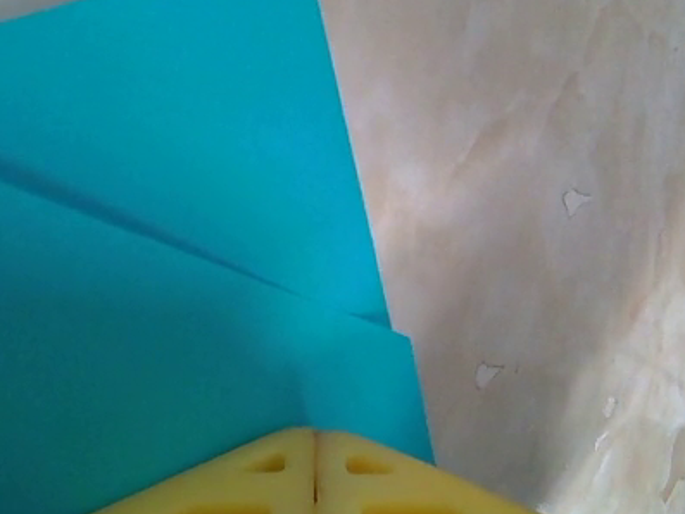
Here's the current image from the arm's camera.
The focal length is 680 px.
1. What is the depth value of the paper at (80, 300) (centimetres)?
6.7 centimetres
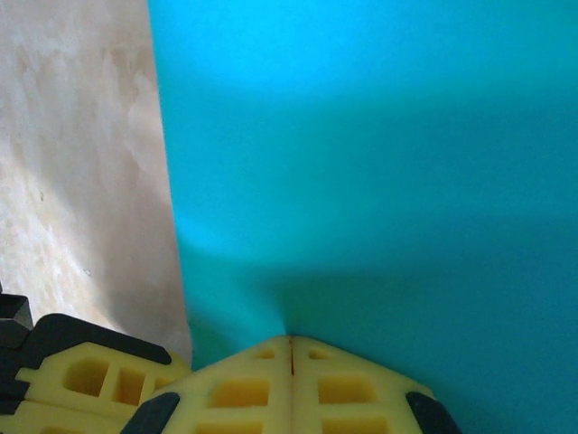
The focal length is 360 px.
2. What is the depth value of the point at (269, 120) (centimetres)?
8.5 centimetres
